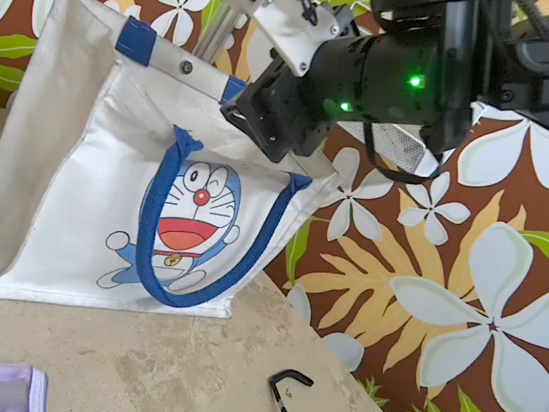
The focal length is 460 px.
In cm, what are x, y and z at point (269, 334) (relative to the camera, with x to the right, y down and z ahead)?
(-1.1, 17.1, 64.9)

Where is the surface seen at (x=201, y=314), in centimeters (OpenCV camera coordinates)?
(-9.7, 13.1, 57.5)

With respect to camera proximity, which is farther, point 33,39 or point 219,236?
point 33,39

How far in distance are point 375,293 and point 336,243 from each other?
9.9cm

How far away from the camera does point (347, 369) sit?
0.725m

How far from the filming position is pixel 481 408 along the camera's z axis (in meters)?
0.713

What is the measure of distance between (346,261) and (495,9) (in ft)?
1.812

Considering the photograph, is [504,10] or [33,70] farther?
[33,70]

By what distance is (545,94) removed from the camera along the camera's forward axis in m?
0.270

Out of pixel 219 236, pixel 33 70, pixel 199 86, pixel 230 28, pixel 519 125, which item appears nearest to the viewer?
pixel 33 70

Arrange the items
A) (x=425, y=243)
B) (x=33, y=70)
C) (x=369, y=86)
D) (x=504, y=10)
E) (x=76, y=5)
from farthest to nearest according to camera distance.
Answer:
(x=425, y=243), (x=33, y=70), (x=76, y=5), (x=369, y=86), (x=504, y=10)

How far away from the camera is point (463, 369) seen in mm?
722

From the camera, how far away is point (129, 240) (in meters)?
0.433

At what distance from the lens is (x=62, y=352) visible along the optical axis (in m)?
0.397

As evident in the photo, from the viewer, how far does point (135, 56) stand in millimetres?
467

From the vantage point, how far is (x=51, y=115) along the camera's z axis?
1.357 ft

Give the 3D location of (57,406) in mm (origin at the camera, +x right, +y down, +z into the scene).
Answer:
(-182, 157, 357)

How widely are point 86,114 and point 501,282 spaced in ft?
1.979

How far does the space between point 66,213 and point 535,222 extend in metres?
0.605

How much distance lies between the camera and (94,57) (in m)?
0.373

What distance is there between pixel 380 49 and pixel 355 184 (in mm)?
487

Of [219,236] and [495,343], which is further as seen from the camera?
[495,343]

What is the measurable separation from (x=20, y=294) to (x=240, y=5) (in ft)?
1.014
